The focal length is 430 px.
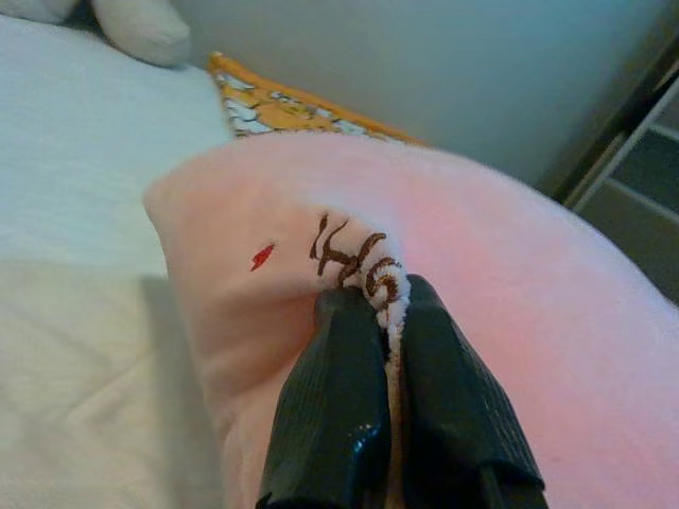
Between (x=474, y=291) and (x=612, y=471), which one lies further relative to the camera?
(x=474, y=291)

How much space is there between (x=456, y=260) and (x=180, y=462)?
0.241m

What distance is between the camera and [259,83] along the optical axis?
110.4 centimetres

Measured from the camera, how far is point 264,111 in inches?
37.59

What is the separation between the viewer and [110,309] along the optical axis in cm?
35.8

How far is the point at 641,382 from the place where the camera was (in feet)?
0.409

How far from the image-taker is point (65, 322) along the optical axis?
0.329 meters

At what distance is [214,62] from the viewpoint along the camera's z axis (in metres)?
1.082

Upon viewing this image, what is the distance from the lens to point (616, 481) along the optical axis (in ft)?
0.321

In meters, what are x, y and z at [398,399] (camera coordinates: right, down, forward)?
(0.009, 0.022, 0.068)

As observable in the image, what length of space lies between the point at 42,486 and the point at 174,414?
8.3 cm

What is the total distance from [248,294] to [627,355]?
4.56 inches

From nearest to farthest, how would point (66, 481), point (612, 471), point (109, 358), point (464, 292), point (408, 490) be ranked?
point (408, 490) → point (612, 471) → point (464, 292) → point (66, 481) → point (109, 358)

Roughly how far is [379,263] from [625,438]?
0.266ft

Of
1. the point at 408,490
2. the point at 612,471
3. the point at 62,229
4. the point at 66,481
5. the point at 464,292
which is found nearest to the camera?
the point at 408,490

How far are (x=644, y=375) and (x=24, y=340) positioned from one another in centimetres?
35.8

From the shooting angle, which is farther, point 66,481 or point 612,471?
point 66,481

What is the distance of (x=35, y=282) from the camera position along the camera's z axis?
34.8 cm

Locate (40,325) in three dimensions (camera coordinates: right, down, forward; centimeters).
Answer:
(-22.1, 5.1, 32.0)

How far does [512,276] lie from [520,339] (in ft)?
0.105

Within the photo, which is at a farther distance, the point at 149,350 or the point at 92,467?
the point at 149,350

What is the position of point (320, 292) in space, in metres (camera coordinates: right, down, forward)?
(-0.004, 0.008, 0.093)

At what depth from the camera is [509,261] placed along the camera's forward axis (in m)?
0.156
